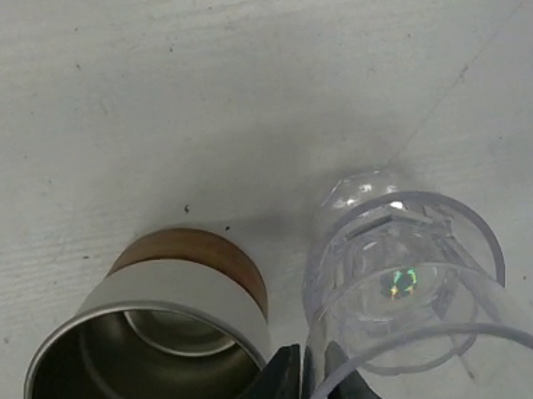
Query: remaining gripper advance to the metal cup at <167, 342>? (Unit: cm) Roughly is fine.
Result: 6 cm
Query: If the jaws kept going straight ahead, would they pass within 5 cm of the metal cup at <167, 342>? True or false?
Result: false
